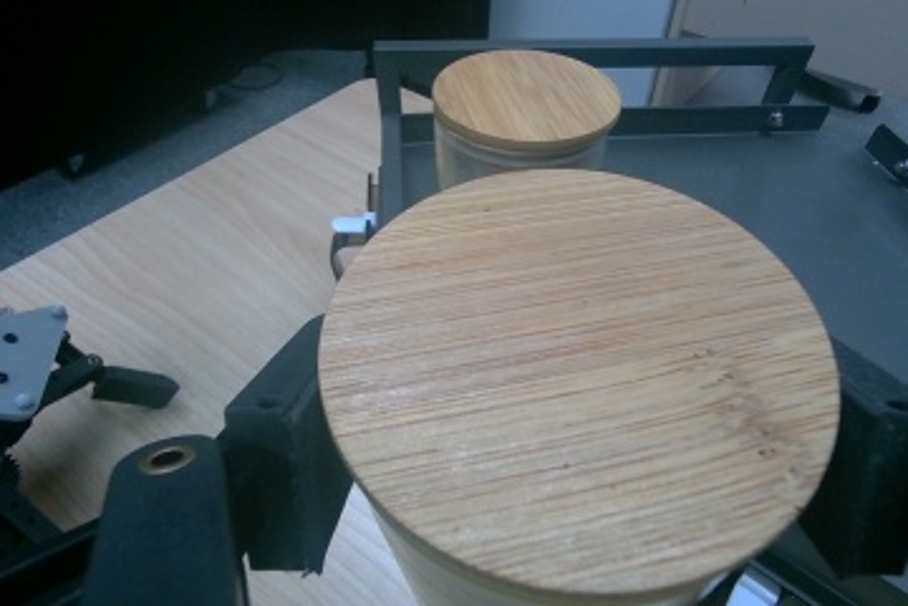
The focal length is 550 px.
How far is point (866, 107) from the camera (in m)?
1.751
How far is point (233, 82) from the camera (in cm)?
172.2
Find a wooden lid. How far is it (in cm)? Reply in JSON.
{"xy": [581, 380], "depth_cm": 5.7}
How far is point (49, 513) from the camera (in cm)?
27.4
